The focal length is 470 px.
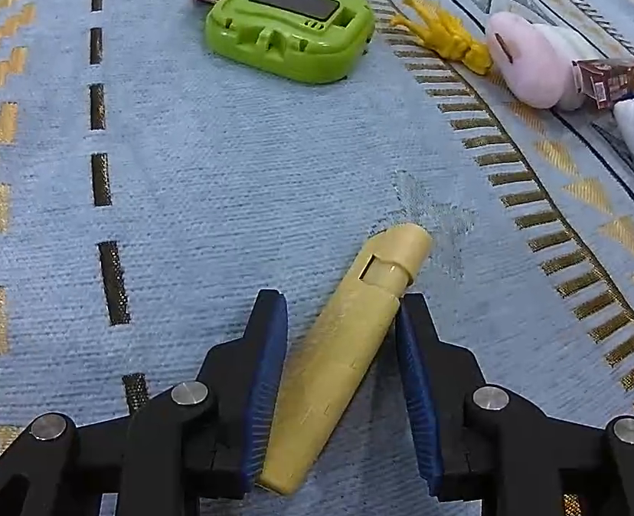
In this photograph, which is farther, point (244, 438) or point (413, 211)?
point (413, 211)

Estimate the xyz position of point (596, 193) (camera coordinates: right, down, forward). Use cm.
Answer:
(12.9, -2.6, 18.8)

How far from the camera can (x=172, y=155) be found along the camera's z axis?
148 mm

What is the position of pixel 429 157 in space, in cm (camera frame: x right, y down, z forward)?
(4.3, -3.8, 17.4)

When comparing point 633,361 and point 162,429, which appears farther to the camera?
point 633,361

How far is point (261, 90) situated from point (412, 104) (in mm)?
65

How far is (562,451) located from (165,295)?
100mm

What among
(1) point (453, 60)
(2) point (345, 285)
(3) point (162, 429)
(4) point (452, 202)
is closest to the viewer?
(3) point (162, 429)

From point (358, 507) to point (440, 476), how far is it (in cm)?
4.3

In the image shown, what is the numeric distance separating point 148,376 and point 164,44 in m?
0.14

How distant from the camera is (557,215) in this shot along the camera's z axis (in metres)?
0.17

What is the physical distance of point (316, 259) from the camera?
0.14 meters

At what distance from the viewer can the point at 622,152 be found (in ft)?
0.71

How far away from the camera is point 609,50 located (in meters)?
0.30

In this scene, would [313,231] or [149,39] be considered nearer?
[313,231]

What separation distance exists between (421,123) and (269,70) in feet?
0.22

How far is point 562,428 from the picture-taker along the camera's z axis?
0.07 m

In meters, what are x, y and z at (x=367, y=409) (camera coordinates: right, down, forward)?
(0.012, 0.039, 0.116)

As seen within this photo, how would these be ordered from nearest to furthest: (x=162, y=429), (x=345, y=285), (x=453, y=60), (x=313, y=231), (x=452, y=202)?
(x=162, y=429) < (x=345, y=285) < (x=313, y=231) < (x=452, y=202) < (x=453, y=60)

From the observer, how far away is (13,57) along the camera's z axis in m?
0.15

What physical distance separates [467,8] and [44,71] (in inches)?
10.19

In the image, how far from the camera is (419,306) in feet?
0.37

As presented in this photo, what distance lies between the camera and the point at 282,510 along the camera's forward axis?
0.10m
